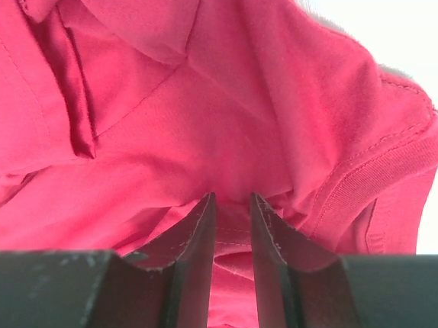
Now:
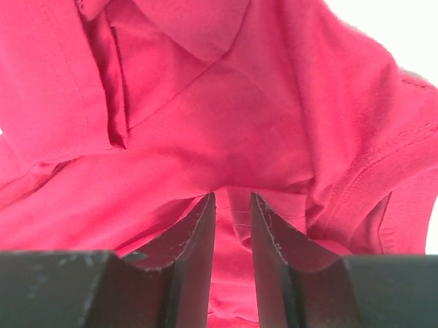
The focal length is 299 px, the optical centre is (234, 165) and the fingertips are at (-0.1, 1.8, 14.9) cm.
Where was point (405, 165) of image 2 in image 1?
[390, 171]
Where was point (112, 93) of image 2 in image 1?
[74, 100]
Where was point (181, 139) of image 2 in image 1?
[152, 146]
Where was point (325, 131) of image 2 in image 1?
[301, 137]
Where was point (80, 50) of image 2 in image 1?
[31, 55]
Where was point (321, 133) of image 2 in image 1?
[297, 139]
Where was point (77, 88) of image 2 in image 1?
[34, 95]
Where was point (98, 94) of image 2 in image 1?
[58, 101]
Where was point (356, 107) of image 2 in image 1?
[334, 111]
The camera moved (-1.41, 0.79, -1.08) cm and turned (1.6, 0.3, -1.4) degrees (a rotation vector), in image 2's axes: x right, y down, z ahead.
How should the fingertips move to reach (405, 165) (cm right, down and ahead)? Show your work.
In image 1: (390, 171)
Lens distortion: small
Corrected for the turn = (390, 171) rotated by (-1.6, -0.3, 1.4) degrees = (388, 183)
Parallax in y = 183 − 165 = 18 px
Pixels from centre = 183 − 165 = 18 px
Depth = (focal length × move down − pixels from centre × move ahead) ÷ parallax = (299 × 0.79 − 18 × (-1.08)) ÷ 18 = (236.21 − (-19.44)) ÷ 18 = 255.65 ÷ 18 = 14.2 cm
Right of the camera = (x − centre x) × depth ÷ focal length = (405 − 234) × 14.2 ÷ 299 = 8.1 cm
Down from the camera = (y − centre y) × depth ÷ focal length = (165 − 165) × 14.2 ÷ 299 = 0.0 cm
Offset = (right, down, depth) − fingertips = (8.1, 0.0, 14.2) − (-0.1, 1.8, 14.9) = (8.2, -1.8, -0.7) cm
Would closing now pinch that exact spot? no
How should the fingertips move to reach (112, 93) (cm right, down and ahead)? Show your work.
In image 1: (74, 100)
Lens distortion: small
Corrected for the turn = (74, 100) rotated by (-1.6, -0.3, 1.4) degrees = (74, 105)
Parallax in x = 74 − 112 = -38 px
Pixels from centre = 74 − 234 = -160 px
Depth = (focal length × move right − pixels from centre × move ahead) ÷ parallax = (299 × (-1.41) − (-160) × (-1.08)) ÷ (-38) = (-421.59 − 172.8) ÷ (-38) = -594.39 ÷ (-38) = 15.6 cm
Right of the camera = (x − centre x) × depth ÷ focal length = (112 − 234) × 15.6 ÷ 299 = -6.4 cm
Down from the camera = (y − centre y) × depth ÷ focal length = (93 − 165) × 15.6 ÷ 299 = -3.8 cm
Offset = (right, down, depth) − fingertips = (-6.4, -3.8, 15.6) − (-0.1, 1.8, 14.9) = (-6.3, -5.6, 0.7) cm
Would closing now pinch that exact spot? no
